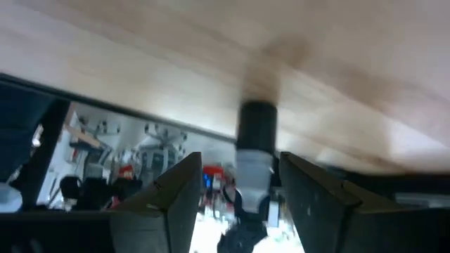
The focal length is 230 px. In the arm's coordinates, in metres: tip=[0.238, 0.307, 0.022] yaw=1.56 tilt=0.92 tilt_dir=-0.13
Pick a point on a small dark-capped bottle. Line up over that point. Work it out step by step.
Small dark-capped bottle: at (254, 152)
Where the gripper would land: (253, 109)
Offset right in the image: about 0.002 m
Offset up in the image: about 0.008 m (measured parallel to the ground, though from here the point appears below the landing spot)
Image right, in the arm's axes = (cos(yaw), sin(yaw)) = (cos(1.56), sin(1.56)) = (0.011, 1.000)
Image up, in the arm's axes = (-sin(yaw), cos(yaw)) = (-1.000, 0.011)
Move = offset right * image right + offset up * image up = 0.002 * (0.011, 1.000) + 0.008 * (-1.000, 0.011) = (-0.008, 0.002) m
Goal = tip + move = (0.238, 0.307) + (-0.008, 0.002) = (0.230, 0.309) m
Distance to move = sqrt((-0.008)^2 + 0.002^2) = 0.008 m
Lined up already (within 0.02 m)? 0.008 < 0.02, so yes
